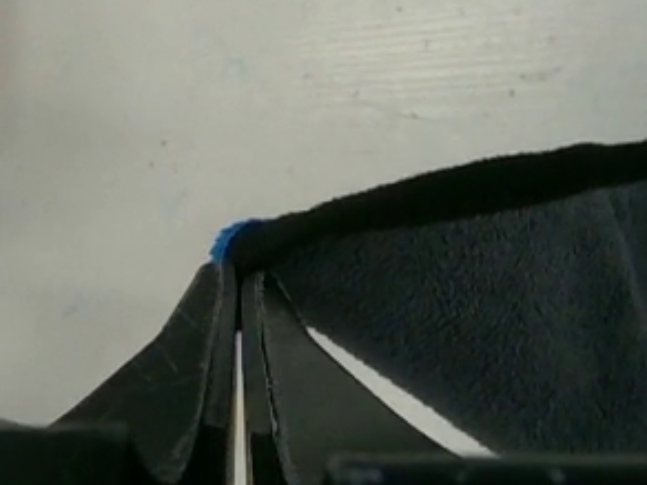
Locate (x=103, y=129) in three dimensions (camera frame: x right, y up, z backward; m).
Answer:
(-0.130, 0.067, -0.503)

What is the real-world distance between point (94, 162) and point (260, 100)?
13.1 cm

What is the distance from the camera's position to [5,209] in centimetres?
56.4

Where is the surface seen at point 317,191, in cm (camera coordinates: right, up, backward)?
(-0.3, 2.5, -42.1)

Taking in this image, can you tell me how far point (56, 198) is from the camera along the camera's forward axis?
532 millimetres

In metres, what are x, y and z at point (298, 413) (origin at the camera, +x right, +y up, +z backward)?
(-0.003, -0.016, -0.086)

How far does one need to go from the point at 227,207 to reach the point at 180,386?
1.200 ft

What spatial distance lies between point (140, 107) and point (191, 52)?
4.8 cm

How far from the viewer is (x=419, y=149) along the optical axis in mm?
389

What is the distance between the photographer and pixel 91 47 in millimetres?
503

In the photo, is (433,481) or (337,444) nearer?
(433,481)

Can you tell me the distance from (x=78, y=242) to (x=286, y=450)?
18.62 inches

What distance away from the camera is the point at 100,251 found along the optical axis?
0.513 m

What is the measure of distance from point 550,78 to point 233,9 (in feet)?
0.560

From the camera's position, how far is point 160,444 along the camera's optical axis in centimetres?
7.6

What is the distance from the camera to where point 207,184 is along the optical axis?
46.0 centimetres

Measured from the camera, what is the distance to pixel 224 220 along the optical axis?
45.5 centimetres

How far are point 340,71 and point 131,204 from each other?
0.518 feet

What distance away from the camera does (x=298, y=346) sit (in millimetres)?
106
